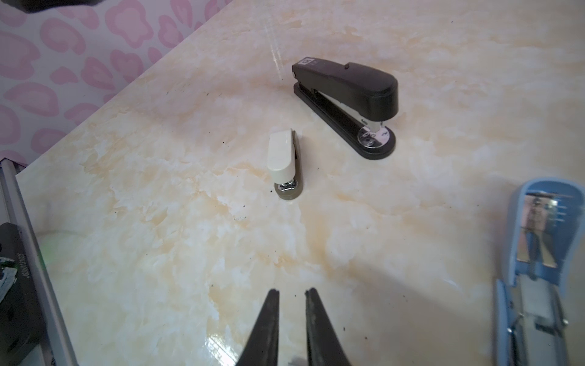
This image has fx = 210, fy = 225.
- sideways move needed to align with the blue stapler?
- right 12.7 cm
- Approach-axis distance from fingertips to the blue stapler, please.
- ~1.1 cm
